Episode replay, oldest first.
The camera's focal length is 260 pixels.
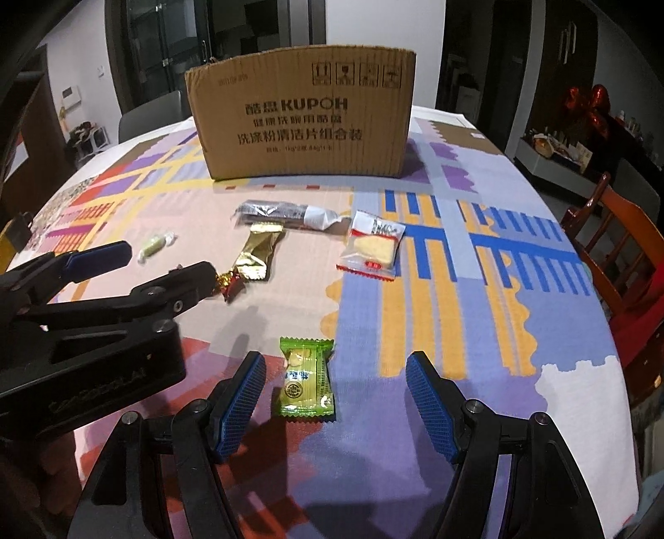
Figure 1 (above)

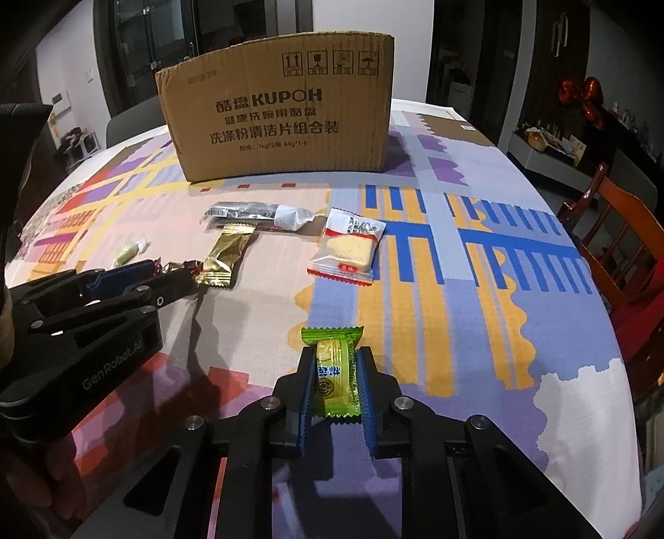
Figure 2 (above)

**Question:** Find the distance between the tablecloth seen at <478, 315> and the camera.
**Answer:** 14.7 cm.

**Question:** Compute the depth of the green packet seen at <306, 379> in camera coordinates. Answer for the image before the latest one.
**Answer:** 12.8 cm.

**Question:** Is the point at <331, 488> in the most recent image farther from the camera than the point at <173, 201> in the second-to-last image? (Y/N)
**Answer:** N.

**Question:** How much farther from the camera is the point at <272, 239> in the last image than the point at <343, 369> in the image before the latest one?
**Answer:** 4.8 cm.

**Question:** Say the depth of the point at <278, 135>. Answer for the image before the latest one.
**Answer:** 22.9 cm.

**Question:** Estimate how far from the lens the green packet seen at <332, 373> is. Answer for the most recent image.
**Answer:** 10.6 cm.

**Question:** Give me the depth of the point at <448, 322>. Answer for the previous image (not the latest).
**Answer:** 15.9 cm.

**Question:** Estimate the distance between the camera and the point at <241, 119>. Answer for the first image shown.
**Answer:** 21.1 cm.

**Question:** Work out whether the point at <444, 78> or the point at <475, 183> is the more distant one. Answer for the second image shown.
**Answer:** The point at <444, 78>.

